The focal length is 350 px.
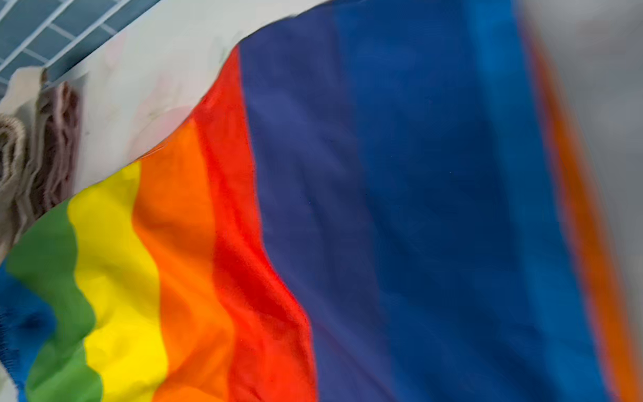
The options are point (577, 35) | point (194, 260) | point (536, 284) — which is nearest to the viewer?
point (536, 284)

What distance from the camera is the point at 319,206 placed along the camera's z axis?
0.208m

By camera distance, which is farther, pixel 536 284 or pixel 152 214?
pixel 152 214

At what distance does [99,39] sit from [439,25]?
1.774ft

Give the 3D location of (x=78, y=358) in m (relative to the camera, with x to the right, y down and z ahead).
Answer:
(-0.202, 0.123, 0.273)

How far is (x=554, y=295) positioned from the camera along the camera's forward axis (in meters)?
0.163

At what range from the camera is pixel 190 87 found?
14.38 inches

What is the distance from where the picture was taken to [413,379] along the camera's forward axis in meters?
0.168

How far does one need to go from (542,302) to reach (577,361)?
0.025 m

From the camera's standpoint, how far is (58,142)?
46.8 centimetres

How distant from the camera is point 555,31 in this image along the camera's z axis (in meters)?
0.200

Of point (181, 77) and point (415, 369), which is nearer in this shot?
point (415, 369)

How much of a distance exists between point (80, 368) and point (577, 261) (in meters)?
0.347

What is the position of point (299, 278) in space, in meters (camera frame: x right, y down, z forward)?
(-0.013, 0.043, 0.204)

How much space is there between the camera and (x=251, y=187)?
23.5 cm

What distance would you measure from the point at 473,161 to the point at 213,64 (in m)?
0.270

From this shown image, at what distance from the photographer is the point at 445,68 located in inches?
7.69

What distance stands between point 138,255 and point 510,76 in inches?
10.55

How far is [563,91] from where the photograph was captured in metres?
0.191

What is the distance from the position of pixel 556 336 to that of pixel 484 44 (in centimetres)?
13.5

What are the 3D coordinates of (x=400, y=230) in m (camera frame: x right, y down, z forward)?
(0.040, 0.015, 0.188)

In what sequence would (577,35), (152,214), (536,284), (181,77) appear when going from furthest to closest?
(181,77) → (152,214) → (577,35) → (536,284)

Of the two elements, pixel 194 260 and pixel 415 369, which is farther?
pixel 194 260
